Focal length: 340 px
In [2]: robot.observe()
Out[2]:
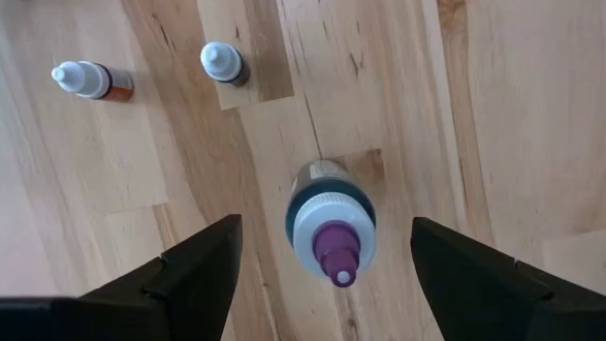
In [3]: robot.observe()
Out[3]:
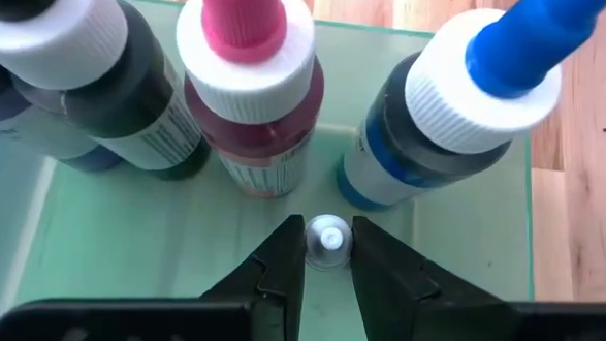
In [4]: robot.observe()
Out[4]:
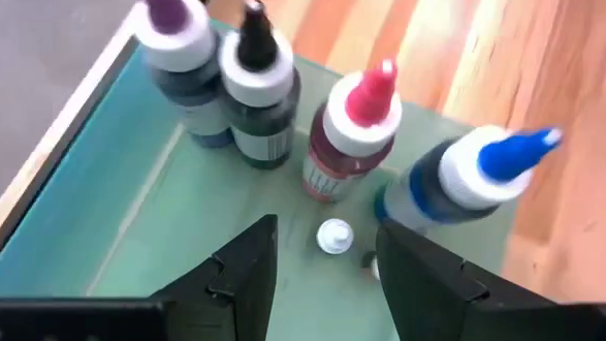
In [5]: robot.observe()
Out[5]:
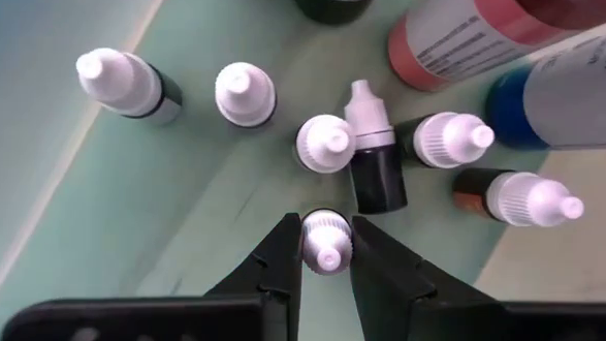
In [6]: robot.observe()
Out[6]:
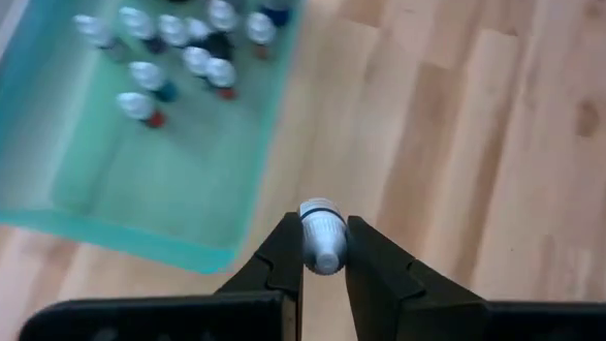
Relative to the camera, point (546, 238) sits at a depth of 10.5 in.
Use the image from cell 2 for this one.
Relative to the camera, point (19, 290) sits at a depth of 8.4 in.
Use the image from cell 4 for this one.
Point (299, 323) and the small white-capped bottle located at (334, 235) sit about 2.5 in from each other.
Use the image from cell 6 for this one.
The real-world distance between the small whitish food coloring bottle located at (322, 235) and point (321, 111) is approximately 8.0 in.
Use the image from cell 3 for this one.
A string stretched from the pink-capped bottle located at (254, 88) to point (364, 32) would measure 5.5 in.
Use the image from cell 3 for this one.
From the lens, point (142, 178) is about 6.0 in away.
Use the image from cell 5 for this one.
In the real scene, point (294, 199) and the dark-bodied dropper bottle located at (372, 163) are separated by 1.4 in, point to point.
